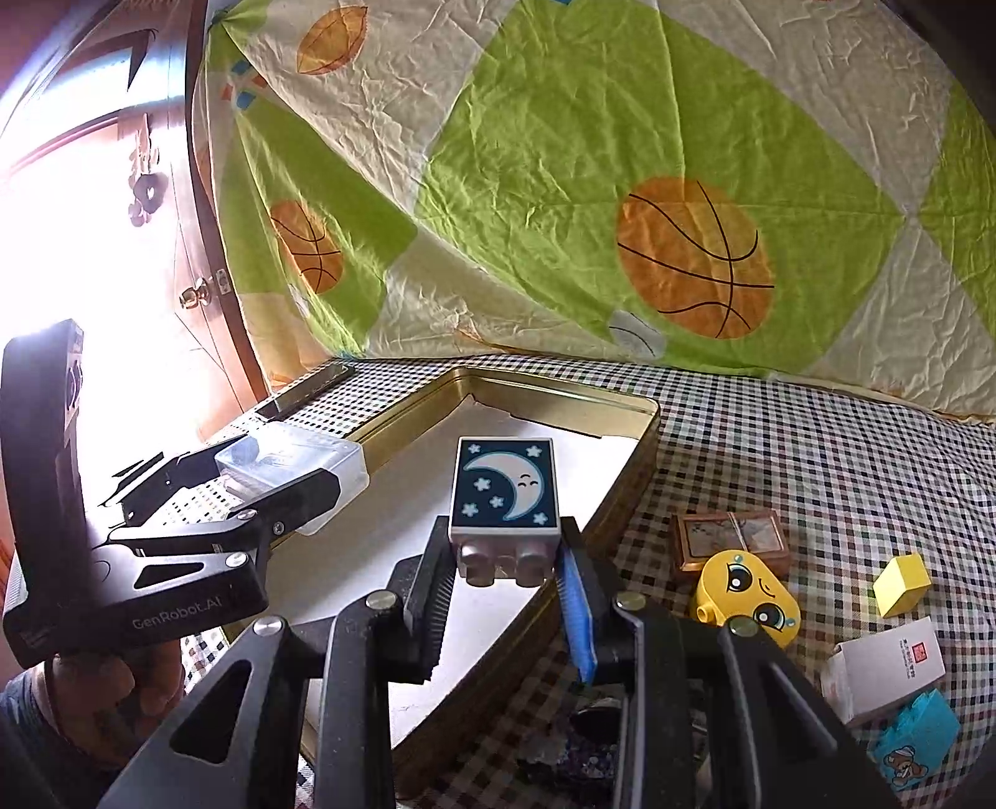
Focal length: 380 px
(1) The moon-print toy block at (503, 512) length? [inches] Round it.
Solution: Looks like 2 inches.
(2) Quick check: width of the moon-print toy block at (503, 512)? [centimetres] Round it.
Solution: Something like 3 centimetres.
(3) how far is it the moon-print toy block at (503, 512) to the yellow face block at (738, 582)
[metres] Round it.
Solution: 0.13 metres or so.
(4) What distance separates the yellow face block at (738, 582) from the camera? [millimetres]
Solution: The depth is 145 millimetres.
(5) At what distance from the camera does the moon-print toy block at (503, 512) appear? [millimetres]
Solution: Roughly 105 millimetres.
